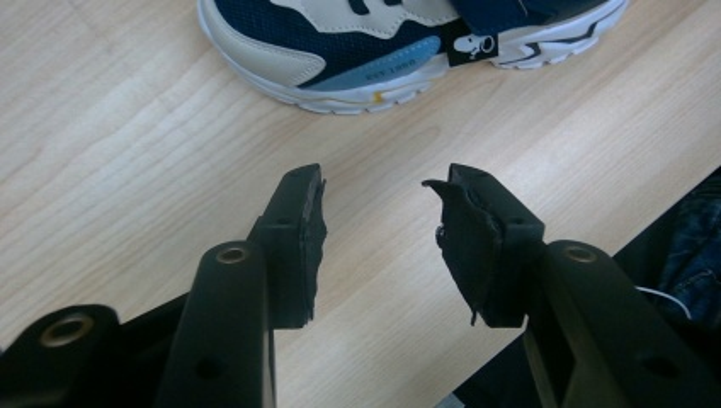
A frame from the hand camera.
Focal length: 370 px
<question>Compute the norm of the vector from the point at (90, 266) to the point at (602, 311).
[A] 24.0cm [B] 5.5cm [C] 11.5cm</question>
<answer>[A] 24.0cm</answer>
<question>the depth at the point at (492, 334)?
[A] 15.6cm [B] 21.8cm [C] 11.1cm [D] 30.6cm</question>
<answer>[B] 21.8cm</answer>
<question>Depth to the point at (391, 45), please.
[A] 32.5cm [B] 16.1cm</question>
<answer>[B] 16.1cm</answer>
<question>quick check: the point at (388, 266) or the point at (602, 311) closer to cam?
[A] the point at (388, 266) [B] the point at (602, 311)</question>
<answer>[B] the point at (602, 311)</answer>
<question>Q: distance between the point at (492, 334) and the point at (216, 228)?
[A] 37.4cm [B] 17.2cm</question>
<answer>[B] 17.2cm</answer>
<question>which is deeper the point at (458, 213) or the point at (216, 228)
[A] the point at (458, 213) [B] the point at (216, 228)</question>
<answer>[B] the point at (216, 228)</answer>
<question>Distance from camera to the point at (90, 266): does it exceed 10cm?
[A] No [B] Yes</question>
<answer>[B] Yes</answer>
